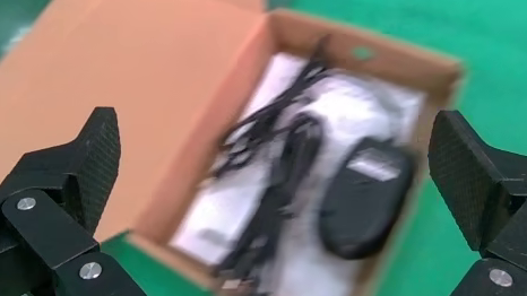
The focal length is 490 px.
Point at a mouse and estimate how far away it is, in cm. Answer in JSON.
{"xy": [366, 196], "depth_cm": 34.7}
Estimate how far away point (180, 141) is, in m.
0.39
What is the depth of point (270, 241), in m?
0.37
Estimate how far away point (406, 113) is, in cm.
39.5
